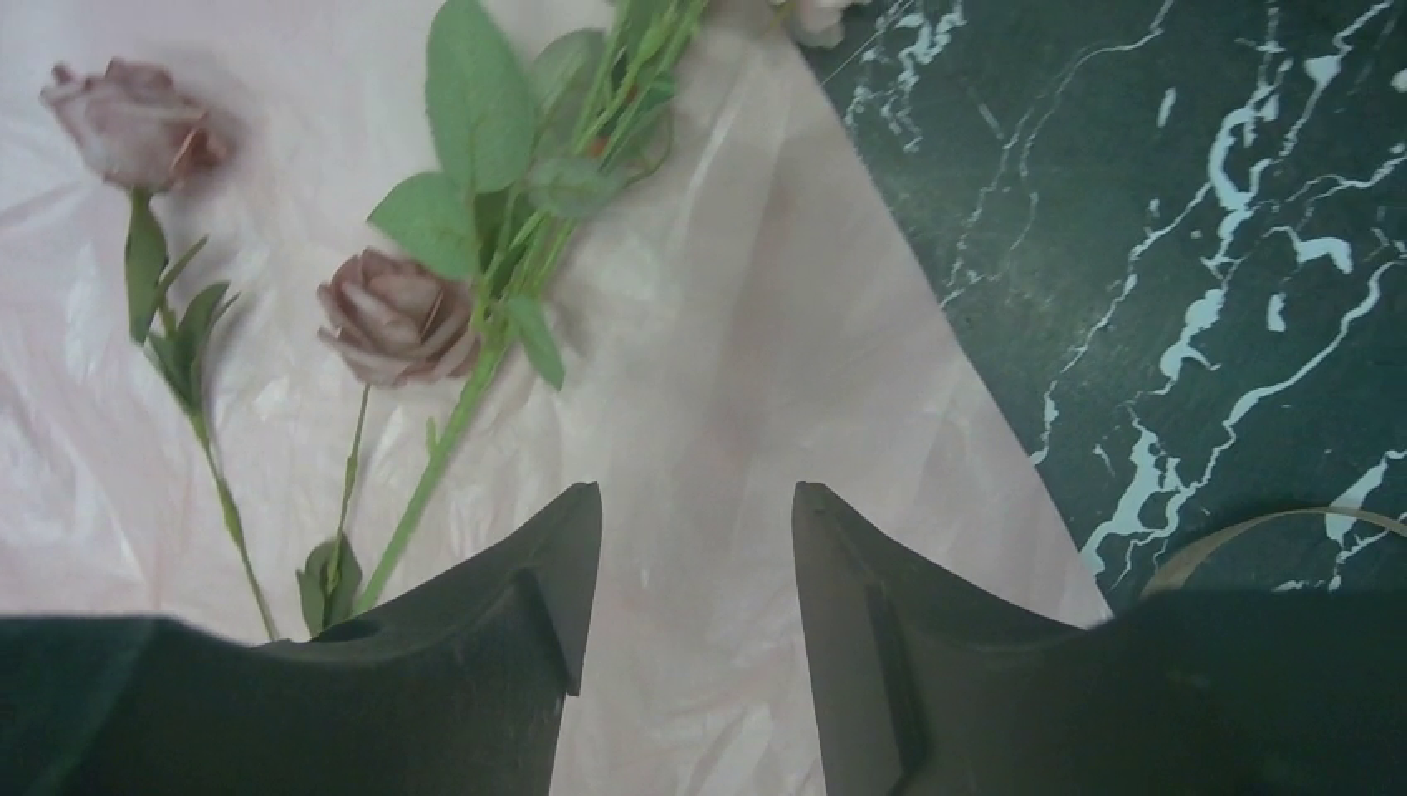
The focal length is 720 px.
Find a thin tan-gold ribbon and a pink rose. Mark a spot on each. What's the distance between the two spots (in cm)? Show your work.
Thin tan-gold ribbon: pixel (1193, 554), depth ≈ 22.7 cm
Pink rose: pixel (133, 123), depth ≈ 22.2 cm
Gap across the image ≈ 36.1 cm
Depth gap = 22.7 − 22.2 = 0.5 cm
Total distance = √(gap across the image² + depth gap²) = √(36.1² + 0.5²) = 36.1 cm
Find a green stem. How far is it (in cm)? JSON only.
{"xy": [495, 344], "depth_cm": 23.6}
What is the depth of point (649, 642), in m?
0.267
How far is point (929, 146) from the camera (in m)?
0.219
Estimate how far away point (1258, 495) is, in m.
0.221
